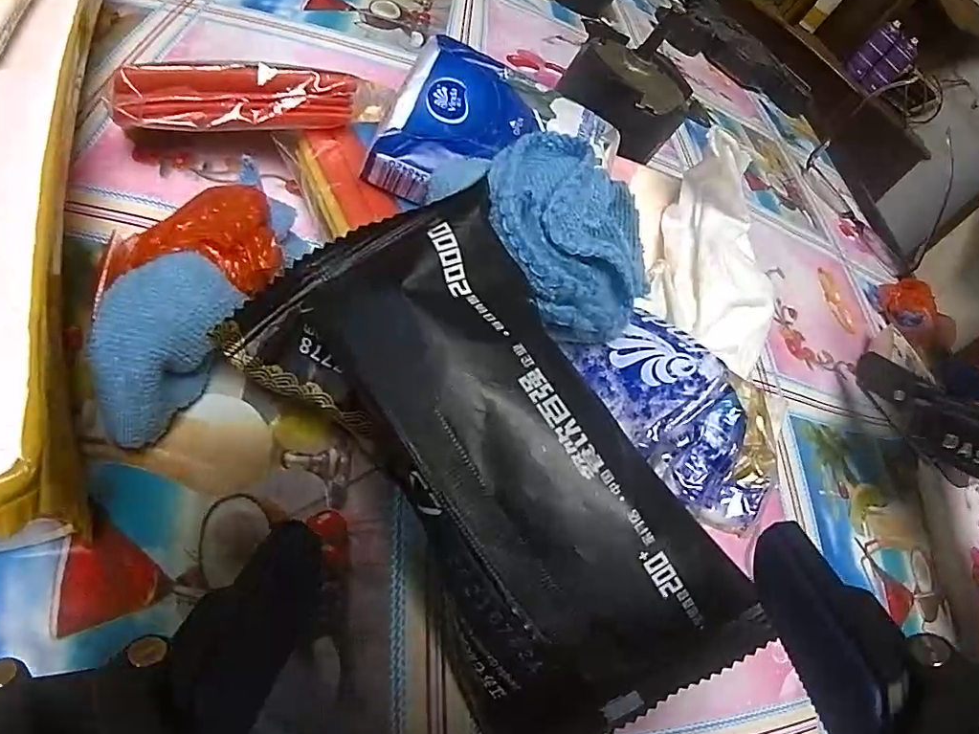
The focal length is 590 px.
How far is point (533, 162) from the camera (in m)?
0.14
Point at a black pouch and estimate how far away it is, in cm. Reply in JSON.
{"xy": [591, 601], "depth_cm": 11.0}
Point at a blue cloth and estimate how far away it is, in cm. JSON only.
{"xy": [566, 220], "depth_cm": 13.8}
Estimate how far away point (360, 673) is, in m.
0.12
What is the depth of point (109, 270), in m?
0.12
